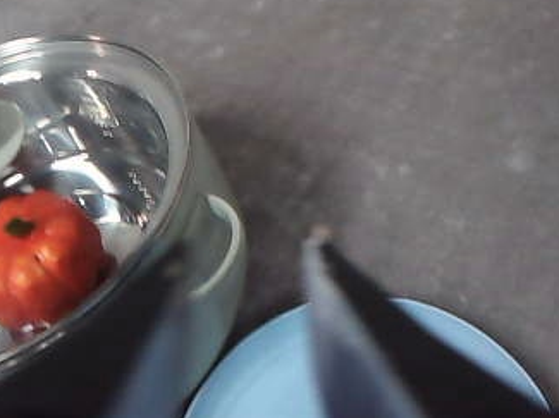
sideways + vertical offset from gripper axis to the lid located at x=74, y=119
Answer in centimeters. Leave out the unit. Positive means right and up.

[-11.6, -12.0]

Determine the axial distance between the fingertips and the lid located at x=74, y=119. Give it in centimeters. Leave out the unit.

36.2

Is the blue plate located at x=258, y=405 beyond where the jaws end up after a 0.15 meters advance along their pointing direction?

Yes

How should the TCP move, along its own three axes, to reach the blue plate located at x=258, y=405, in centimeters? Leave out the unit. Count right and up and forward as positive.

[0.5, -24.5, 23.6]

